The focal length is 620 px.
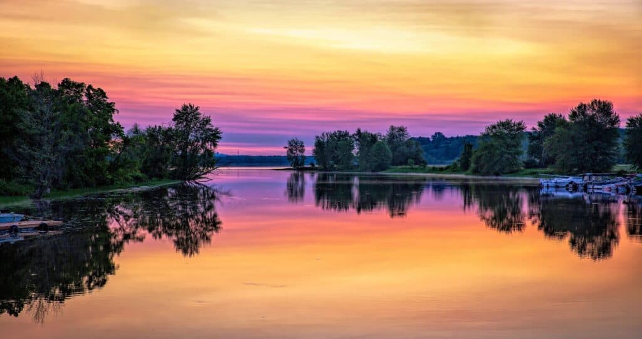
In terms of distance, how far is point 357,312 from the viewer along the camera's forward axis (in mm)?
16109

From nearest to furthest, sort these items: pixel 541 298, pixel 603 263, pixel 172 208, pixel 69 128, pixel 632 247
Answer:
pixel 541 298 < pixel 603 263 < pixel 632 247 < pixel 172 208 < pixel 69 128

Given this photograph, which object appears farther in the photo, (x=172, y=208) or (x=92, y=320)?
(x=172, y=208)

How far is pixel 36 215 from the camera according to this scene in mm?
40125

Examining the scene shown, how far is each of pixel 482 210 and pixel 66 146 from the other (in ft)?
130

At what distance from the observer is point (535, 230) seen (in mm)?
35719

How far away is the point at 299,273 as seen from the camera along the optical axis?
21781mm

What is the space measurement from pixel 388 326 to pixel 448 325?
57.4 inches

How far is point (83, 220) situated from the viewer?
38.6 m

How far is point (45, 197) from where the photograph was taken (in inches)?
2242

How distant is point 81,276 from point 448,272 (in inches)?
501

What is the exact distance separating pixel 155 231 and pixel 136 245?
18.2ft

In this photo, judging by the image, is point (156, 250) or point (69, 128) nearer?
point (156, 250)

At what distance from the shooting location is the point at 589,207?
53500mm

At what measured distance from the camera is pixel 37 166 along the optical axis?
53.9 metres

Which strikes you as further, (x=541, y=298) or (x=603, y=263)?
(x=603, y=263)

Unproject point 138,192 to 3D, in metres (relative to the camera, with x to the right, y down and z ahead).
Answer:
(-21.59, 2.75, 73.31)

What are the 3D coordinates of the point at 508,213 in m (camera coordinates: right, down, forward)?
(14.14, 3.36, 46.72)

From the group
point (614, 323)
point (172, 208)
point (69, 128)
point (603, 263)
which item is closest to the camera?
point (614, 323)

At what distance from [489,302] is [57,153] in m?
49.8

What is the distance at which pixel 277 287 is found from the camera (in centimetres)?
1936

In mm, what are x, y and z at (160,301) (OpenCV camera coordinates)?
(-4505, 3720, 17391)

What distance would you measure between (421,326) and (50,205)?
138 ft
